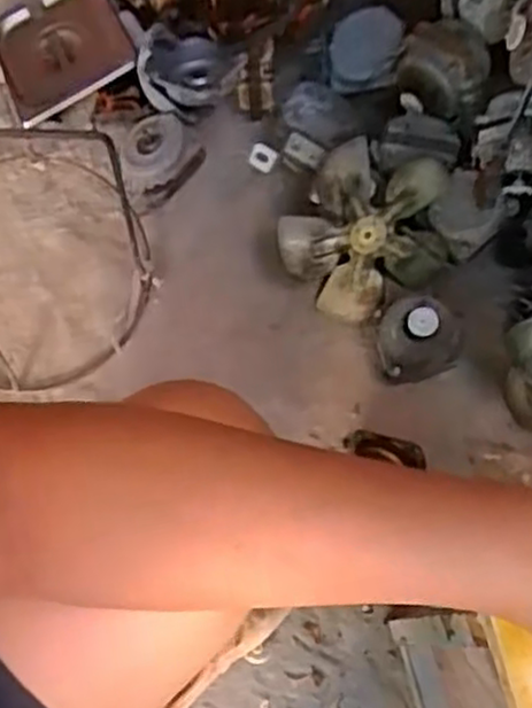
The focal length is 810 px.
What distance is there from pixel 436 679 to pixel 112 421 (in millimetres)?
618

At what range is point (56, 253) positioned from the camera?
0.967 metres

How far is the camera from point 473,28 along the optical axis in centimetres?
92.0

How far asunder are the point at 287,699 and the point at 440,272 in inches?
19.59

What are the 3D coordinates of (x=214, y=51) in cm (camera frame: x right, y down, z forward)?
(-6.2, -32.0, 97.0)

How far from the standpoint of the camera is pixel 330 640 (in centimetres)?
80.8

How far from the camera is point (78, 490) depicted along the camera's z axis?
0.935ft

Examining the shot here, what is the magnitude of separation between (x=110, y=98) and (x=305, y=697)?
2.303 feet

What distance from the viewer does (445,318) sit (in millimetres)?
879

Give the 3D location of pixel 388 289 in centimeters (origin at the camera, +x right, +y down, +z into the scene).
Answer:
(13.4, -6.4, 95.4)

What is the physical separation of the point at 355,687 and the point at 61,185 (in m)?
0.663

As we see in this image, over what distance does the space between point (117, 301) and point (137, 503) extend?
664 millimetres

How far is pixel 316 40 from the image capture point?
102.2 cm

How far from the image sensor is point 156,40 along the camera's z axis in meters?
0.980

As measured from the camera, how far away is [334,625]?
80.8cm

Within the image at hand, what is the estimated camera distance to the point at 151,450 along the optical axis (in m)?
0.294

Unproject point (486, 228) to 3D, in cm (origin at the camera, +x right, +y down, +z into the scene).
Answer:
(22.6, -12.1, 91.4)

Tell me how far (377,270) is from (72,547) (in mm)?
697

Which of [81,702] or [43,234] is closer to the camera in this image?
[81,702]
